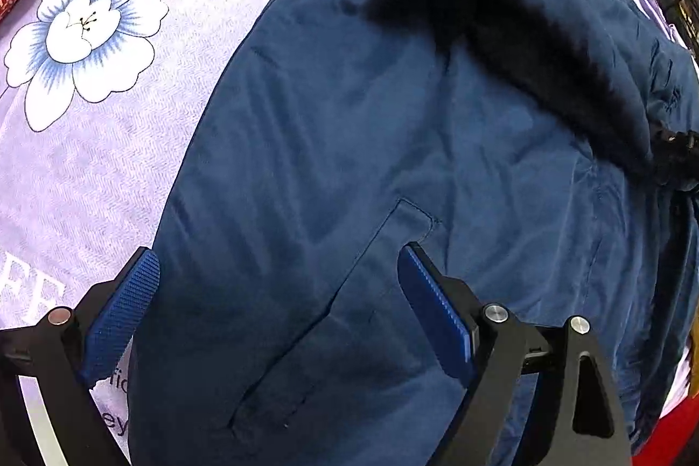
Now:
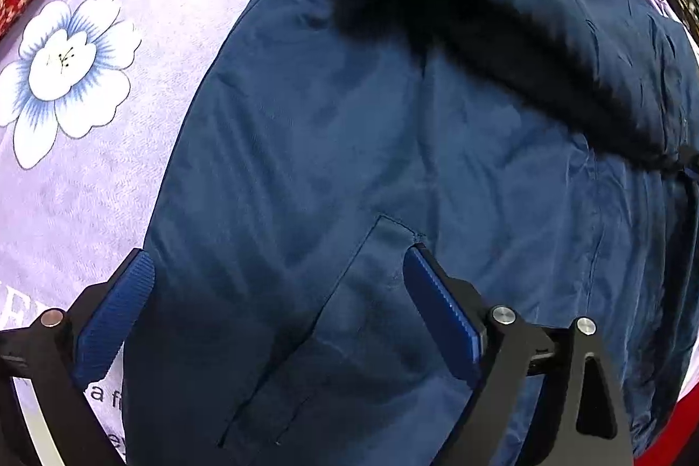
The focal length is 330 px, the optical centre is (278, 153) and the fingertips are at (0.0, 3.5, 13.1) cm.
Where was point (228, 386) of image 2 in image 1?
[238, 367]
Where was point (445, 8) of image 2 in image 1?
[472, 9]
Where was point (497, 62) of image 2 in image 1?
[516, 65]
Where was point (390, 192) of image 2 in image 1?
[411, 177]
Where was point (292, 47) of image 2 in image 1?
[325, 29]
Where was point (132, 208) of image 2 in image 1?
[149, 176]
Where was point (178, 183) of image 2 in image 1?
[205, 151]
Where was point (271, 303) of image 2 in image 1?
[292, 276]
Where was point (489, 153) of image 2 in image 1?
[503, 150]
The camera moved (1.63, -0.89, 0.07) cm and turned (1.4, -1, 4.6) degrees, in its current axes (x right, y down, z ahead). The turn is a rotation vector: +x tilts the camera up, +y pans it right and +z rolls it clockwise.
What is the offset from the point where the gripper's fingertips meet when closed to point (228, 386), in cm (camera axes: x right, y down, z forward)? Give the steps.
Match in image 1: (238, 367)
Lens distortion: too large to triangulate
Depth ≈ 13.0 cm
Right of the camera ≈ -2.4 cm
Down from the camera ≈ 11.3 cm
From the fingertips = (right, down, depth) - fingertips = (-2.4, 11.3, 13.0) - (0.0, 3.5, 13.1) = (-2.4, 7.8, -0.1) cm
Would closing now pinch that exact spot? no
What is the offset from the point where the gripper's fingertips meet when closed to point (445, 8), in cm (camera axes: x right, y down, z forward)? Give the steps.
Match in image 1: (472, 9)
Lens distortion: too large to triangulate
Depth ≈ 16.8 cm
Right of the camera ≈ 10.2 cm
Down from the camera ≈ -8.8 cm
From the fingertips = (right, down, depth) - fingertips = (10.2, -8.8, 16.8) - (0.0, 3.5, 13.1) = (10.2, -12.3, 3.7) cm
Would closing now pinch that exact spot? no
